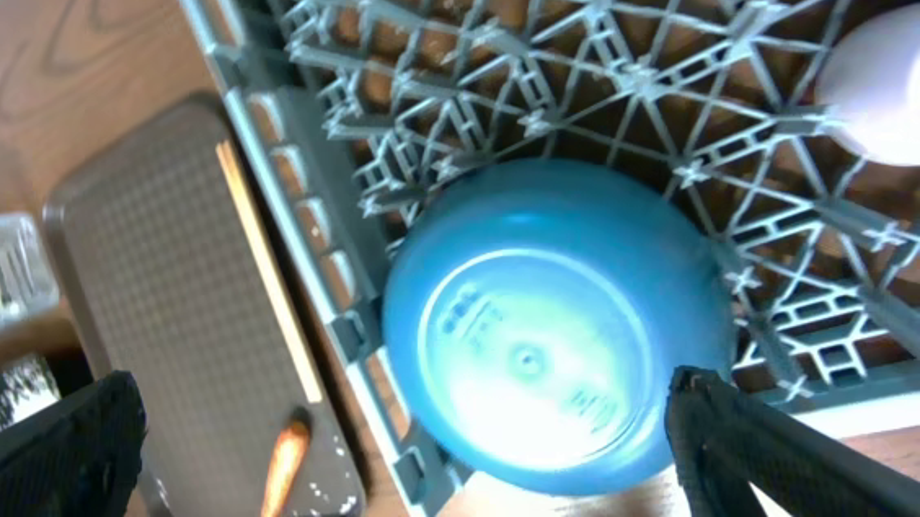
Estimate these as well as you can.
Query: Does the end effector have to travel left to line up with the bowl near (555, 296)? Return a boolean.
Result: False
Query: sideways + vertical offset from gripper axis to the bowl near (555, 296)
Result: Right: 0.079 m, down: 0.070 m
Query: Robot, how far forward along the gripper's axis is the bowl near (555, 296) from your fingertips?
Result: About 0.150 m
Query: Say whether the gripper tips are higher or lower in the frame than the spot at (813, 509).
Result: Higher
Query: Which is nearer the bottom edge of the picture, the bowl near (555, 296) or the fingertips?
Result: The fingertips
